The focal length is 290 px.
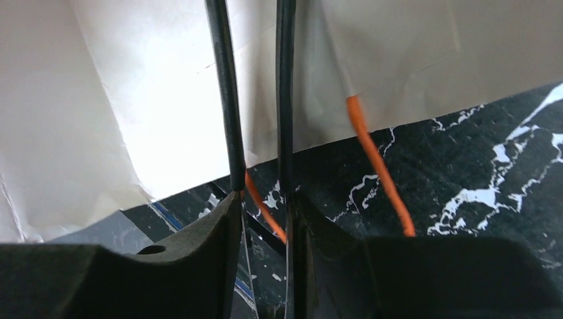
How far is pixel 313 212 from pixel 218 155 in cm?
10.2

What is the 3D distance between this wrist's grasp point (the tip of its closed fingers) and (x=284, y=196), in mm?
19

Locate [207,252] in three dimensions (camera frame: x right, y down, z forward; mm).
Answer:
(-21, 25, 80)

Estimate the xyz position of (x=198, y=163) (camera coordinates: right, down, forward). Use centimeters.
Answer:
(-5.9, 0.1, 20.4)

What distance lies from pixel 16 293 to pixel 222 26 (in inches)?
5.02

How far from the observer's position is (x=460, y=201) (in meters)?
0.13

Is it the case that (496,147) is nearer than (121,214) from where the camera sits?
Yes

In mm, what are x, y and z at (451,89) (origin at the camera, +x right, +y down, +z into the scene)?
(66, -28, 111)

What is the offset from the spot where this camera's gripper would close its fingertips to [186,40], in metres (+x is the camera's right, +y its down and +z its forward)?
(-0.046, -0.087, 0.014)

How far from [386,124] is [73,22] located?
0.23 m

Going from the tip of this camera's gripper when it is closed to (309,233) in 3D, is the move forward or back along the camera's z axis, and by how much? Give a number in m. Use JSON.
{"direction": "back", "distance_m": 0.063}

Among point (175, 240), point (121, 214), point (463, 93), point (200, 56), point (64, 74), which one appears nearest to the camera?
point (175, 240)

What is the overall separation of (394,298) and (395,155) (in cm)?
10.9

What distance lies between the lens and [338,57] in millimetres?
127

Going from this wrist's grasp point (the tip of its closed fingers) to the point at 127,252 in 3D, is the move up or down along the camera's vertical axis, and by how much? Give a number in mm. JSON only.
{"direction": "down", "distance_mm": 90}

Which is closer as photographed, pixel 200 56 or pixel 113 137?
pixel 200 56

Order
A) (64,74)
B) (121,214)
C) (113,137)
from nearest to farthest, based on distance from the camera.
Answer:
1. (64,74)
2. (113,137)
3. (121,214)

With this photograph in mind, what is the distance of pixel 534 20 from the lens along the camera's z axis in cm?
9.2

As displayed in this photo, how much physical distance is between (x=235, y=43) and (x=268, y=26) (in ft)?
0.07

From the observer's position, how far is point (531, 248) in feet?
0.40

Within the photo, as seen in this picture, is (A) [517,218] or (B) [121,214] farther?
(B) [121,214]

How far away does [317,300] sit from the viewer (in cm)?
6.8

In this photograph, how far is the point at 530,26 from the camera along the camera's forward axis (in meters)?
0.09

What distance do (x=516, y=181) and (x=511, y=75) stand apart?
0.139 feet

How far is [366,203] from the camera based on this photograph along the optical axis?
151mm

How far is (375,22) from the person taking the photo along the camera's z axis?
4.51 inches

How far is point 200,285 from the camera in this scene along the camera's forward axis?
7.3 centimetres
